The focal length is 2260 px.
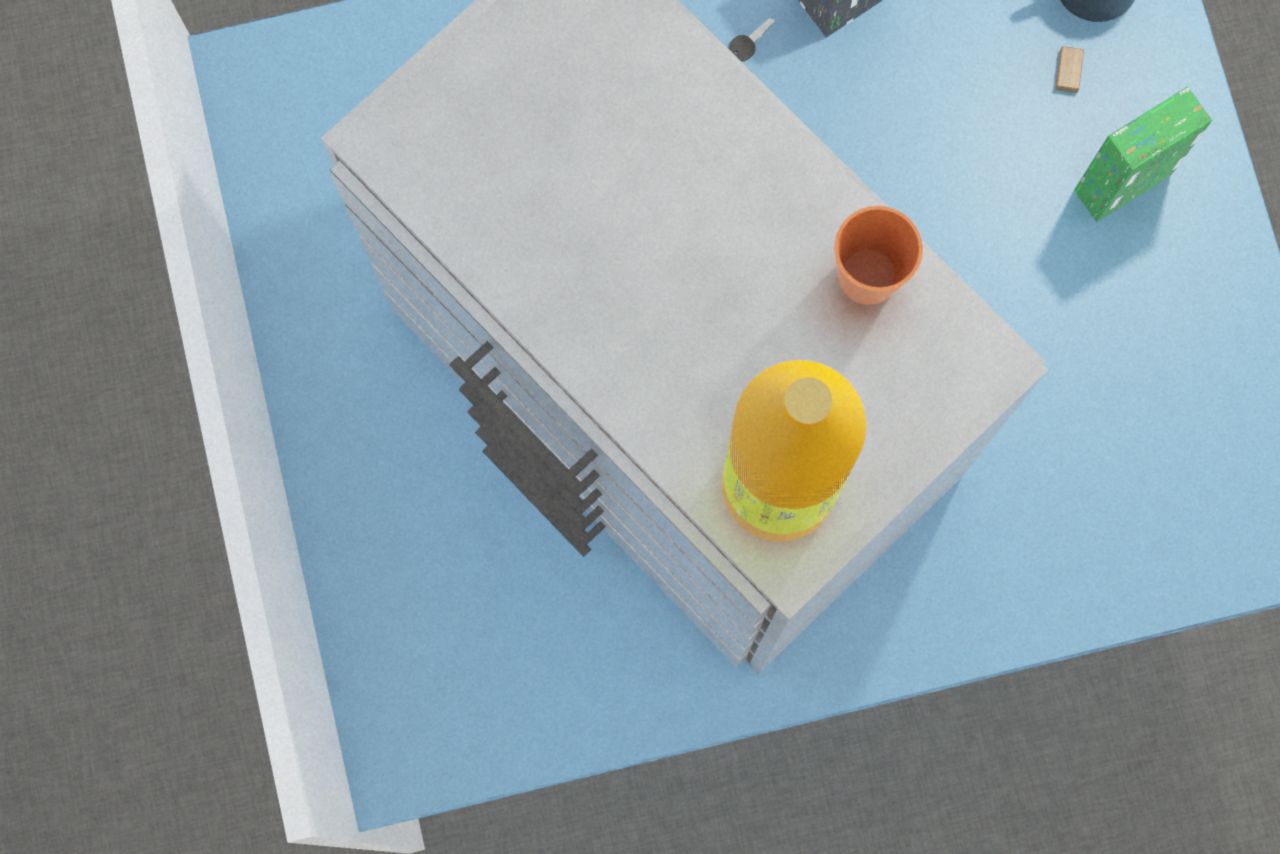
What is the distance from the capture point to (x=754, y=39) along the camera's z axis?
2293 mm

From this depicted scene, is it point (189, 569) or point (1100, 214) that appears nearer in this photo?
point (1100, 214)

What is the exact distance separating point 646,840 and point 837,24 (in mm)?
1055

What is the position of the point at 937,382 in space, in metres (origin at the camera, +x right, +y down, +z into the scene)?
(0.229, -0.034, 1.737)

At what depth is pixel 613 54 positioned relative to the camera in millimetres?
1789

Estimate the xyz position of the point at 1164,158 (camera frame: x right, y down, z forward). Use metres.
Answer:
(0.496, -0.254, 2.137)

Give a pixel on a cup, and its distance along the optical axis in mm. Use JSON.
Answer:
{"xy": [876, 253], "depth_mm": 1753}

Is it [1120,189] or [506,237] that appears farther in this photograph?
[1120,189]

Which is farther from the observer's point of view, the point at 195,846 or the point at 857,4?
the point at 195,846

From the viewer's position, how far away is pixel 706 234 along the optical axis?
176.1cm

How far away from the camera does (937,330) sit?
1.745m

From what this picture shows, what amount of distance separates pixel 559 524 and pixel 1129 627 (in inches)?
22.00

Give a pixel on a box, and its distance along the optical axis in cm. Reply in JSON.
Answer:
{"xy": [1142, 154], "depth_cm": 209.3}

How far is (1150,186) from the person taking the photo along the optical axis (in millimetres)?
2249

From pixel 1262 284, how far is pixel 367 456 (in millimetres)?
902

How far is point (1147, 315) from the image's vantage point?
2.239m

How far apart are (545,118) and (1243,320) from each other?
0.825 metres

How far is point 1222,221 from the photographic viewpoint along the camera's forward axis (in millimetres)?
2257

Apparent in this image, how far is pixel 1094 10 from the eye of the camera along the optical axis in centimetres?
227.1
